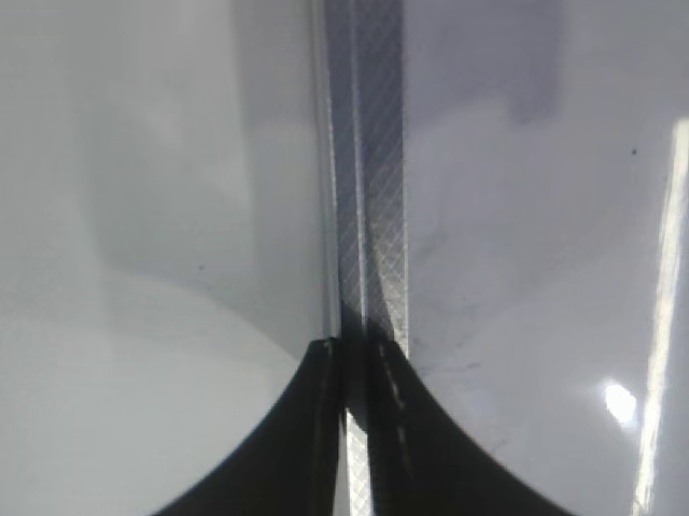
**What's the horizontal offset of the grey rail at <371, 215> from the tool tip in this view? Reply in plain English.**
Close to 3 mm right.

